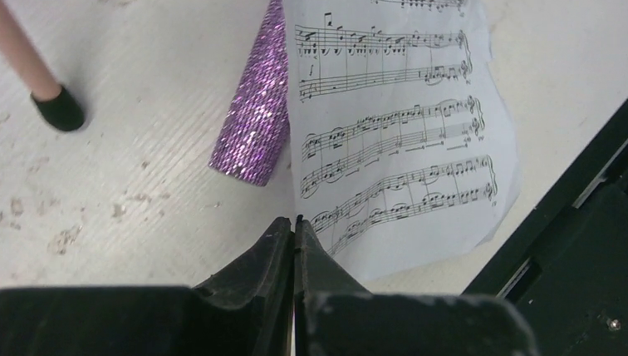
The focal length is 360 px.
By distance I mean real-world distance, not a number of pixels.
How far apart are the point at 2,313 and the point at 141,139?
0.673 ft

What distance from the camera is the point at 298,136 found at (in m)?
0.151

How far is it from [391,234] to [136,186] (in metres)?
0.163

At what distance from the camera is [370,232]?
0.744 feet

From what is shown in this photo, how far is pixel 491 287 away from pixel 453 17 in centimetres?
19.4

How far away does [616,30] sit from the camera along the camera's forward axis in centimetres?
27.8

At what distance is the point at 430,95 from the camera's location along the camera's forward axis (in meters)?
0.237

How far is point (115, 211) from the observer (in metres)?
0.216

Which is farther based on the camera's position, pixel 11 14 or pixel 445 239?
pixel 445 239

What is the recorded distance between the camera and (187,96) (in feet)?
0.727

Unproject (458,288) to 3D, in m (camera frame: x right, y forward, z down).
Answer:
(0.105, 0.262, 0.080)

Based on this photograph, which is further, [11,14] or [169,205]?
[169,205]

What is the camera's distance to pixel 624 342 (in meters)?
0.288

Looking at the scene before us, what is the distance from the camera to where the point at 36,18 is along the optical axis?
204mm

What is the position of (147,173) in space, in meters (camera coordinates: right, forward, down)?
(-0.103, 0.219, -0.003)

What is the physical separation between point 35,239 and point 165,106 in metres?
0.110

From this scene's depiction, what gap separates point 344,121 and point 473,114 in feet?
0.394

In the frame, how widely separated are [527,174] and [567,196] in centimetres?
4.3

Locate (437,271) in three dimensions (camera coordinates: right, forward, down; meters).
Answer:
(0.088, 0.258, 0.067)

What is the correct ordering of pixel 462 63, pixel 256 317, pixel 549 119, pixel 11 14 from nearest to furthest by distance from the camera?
pixel 256 317 → pixel 11 14 → pixel 462 63 → pixel 549 119

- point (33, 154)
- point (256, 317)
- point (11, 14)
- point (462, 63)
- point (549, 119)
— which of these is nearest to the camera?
point (256, 317)

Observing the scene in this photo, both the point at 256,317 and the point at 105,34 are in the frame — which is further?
the point at 105,34

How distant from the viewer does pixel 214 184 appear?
227 mm
